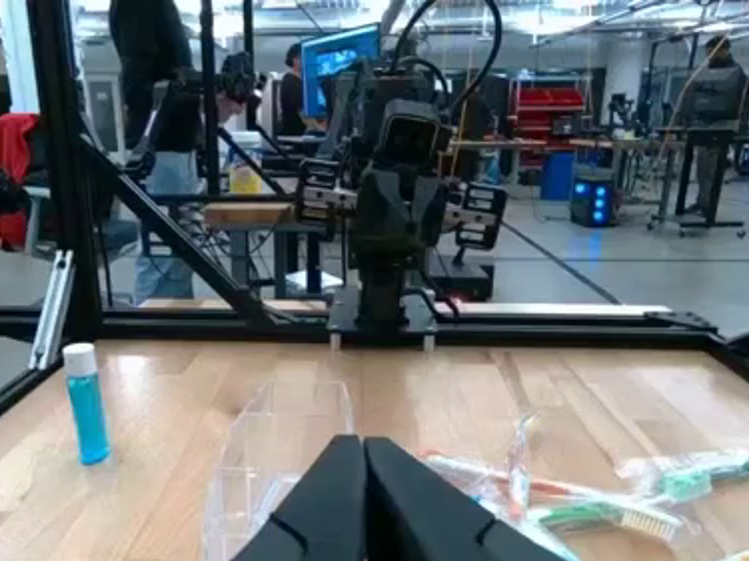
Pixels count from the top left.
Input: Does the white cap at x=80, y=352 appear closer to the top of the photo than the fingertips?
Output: Yes.
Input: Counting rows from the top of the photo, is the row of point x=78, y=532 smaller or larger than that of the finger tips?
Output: Larger.
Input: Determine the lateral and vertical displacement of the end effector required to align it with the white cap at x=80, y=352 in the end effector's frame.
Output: 17.7 centimeters left, then 11.0 centimeters down.
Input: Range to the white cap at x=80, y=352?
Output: ~47.5 centimeters.
